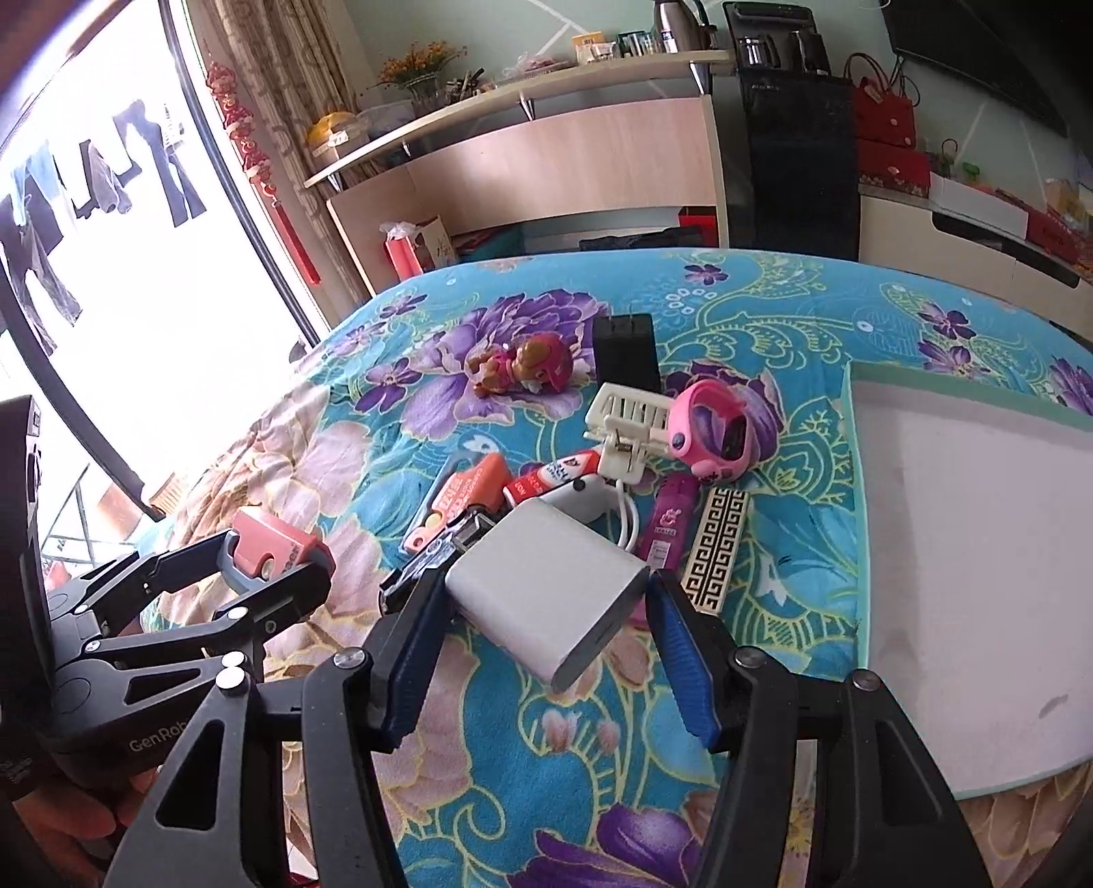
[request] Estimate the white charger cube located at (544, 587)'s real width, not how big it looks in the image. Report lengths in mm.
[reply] I'd put it at 45 mm.
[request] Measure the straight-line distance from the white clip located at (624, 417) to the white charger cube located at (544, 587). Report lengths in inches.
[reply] That's roughly 5.2 in.
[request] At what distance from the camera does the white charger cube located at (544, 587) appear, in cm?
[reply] It's 10.5 cm away.
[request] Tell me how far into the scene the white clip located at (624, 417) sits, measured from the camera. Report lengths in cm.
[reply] The depth is 21.7 cm.
